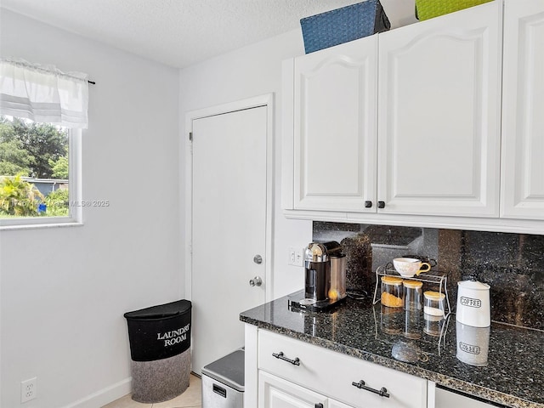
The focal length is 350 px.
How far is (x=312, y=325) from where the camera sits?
149 cm

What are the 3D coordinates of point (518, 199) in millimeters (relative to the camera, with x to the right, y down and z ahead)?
(870, -17, 1228)

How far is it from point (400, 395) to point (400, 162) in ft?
2.90

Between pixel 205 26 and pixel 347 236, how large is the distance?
154 centimetres

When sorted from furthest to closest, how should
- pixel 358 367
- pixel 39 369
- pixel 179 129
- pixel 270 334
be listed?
pixel 179 129, pixel 39 369, pixel 270 334, pixel 358 367

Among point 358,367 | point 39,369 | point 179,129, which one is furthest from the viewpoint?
point 179,129

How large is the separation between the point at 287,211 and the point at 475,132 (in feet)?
3.07

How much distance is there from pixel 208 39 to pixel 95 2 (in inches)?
27.2

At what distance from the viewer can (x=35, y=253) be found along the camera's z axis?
2.08 meters

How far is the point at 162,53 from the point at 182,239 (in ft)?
4.75

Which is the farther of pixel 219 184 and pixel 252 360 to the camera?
pixel 219 184

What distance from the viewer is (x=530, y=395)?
98 centimetres

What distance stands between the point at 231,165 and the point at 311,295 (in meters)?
1.19

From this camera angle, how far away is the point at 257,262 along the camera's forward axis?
7.83 feet

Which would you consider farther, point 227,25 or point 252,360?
point 227,25

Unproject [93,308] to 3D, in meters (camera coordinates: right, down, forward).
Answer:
(-1.22, 0.71, 2.37)

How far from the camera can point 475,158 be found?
1.30 m

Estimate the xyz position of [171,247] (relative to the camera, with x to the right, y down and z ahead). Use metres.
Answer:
(-0.83, 0.36, 2.86)

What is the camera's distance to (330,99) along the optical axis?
1.66 metres

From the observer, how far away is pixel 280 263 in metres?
2.28

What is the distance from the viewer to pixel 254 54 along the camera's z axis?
2393 mm

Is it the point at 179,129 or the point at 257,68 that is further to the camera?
the point at 179,129

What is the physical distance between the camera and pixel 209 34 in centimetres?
225
